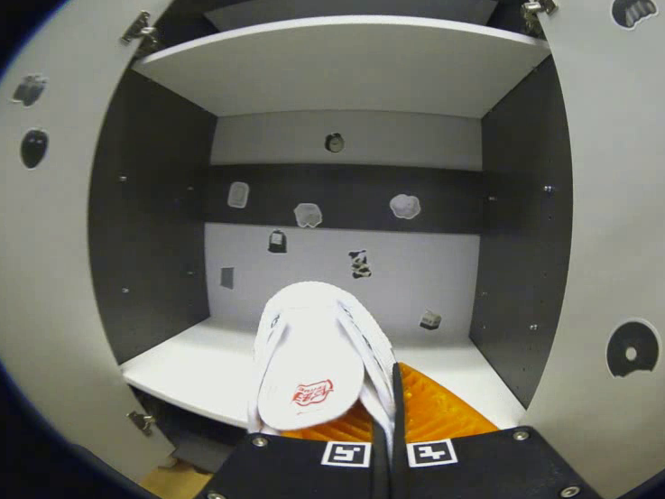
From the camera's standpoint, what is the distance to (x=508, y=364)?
0.291m

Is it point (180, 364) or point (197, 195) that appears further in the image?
point (197, 195)

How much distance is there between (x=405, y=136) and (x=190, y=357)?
0.537 m

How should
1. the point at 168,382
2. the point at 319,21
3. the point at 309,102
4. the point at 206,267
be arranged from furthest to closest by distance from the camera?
1. the point at 206,267
2. the point at 309,102
3. the point at 168,382
4. the point at 319,21

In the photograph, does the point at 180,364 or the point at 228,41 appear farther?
the point at 180,364

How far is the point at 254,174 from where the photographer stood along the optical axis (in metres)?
0.496

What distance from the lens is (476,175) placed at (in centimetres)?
42.7

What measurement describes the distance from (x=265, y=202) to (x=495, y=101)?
43.1 centimetres

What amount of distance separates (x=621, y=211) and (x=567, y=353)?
12.9 centimetres

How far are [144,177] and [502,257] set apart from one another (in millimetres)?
528

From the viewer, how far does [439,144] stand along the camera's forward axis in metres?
0.432

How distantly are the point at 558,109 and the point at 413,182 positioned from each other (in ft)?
0.927

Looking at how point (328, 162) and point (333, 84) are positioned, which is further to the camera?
point (328, 162)

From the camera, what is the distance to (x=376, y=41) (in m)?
0.232

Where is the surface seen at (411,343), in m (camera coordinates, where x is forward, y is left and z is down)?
(0.468, -0.133, 0.190)

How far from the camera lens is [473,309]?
0.454 m

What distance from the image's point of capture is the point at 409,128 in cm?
43.9

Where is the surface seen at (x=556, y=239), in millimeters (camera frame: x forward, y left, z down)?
(212, -209, -6)

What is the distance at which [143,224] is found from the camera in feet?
1.184

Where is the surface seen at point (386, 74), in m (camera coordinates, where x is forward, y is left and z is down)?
(0.311, -0.062, -0.262)

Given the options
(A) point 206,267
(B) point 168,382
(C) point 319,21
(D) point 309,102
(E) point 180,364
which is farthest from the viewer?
(A) point 206,267

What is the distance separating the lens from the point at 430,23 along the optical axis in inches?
7.37

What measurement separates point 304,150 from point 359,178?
0.114m
